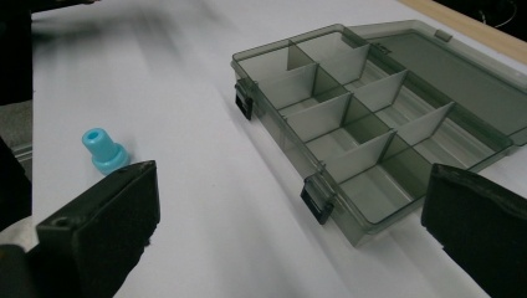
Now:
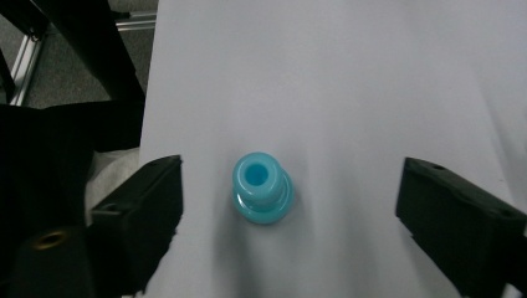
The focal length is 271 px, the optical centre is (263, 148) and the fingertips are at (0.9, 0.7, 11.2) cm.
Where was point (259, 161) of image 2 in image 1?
[95, 130]
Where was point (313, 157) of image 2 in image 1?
[139, 138]
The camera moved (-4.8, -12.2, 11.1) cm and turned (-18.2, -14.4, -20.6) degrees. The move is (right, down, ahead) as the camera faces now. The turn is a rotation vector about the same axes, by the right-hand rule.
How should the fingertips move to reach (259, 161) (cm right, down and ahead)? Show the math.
Match in image 1: (95, 130)
Lens distortion: small
With the camera's turn undone = (95, 130) rotated by (18.2, 14.4, 20.6) degrees = (197, 0)
Shift in y = 0 - 161 = -161 px
Pixels from centre = 0 - 148 = -148 px
Depth = (focal length × move down - pixels from centre × move ahead) / shift = (271 × (-12.2) - (-148) × 11.1) / (-161) = (-3306.2 - (-1642.8)) / (-161) = -1663.4 / (-161) = 10.3 cm
Right of the camera = (x - centre x) × depth / focal length = (259 - 263) × 10.3 / 271 = -0.2 cm
Down from the camera = (y - centre y) × depth / focal length = (161 - 148) × 10.3 / 271 = 0.5 cm
Offset = (right, down, depth) - fingertips = (-0.2, 0.5, 10.3) - (0.9, 0.7, 11.2) = (-1.1, -0.2, -0.9) cm
Would closing now pinch that exact spot? yes
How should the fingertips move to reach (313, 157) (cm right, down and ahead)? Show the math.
Match in image 1: (139, 138)
Lens distortion: small
With the camera's turn undone = (139, 138) rotated by (18.2, 14.4, 20.6) degrees = (233, 21)
Shift in y = 21 - 157 = -136 px
Pixels from centre = 21 - 148 = -127 px
Depth = (focal length × move down - pixels from centre × move ahead) / shift = (271 × (-12.2) - (-127) × 11.1) / (-136) = (-3306.2 - (-1409.7)) / (-136) = -1896.5 / (-136) = 13.9 cm
Right of the camera = (x - centre x) × depth / focal length = (313 - 263) × 13.9 / 271 = 2.6 cm
Down from the camera = (y - centre y) × depth / focal length = (157 - 148) × 13.9 / 271 = 0.5 cm
Offset = (right, down, depth) - fingertips = (2.6, 0.5, 13.9) - (0.9, 0.7, 11.2) = (1.7, -0.2, 2.7) cm
Would closing now pinch that exact spot? no
